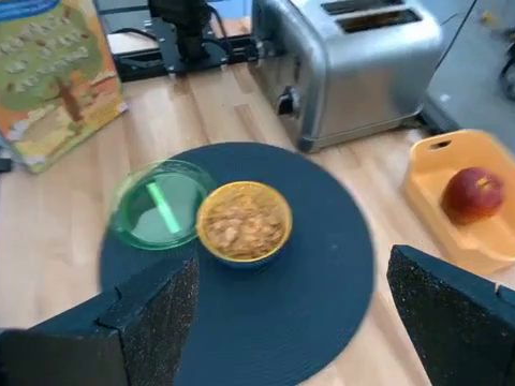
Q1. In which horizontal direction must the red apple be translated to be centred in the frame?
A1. Left

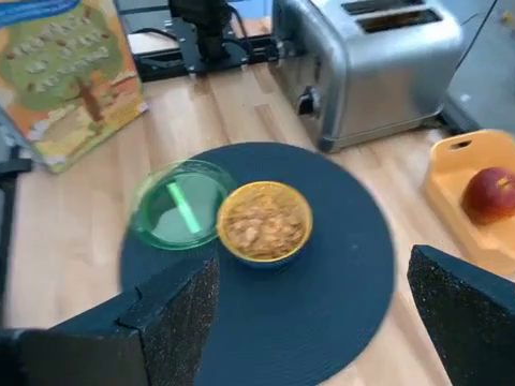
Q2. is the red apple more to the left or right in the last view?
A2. Right

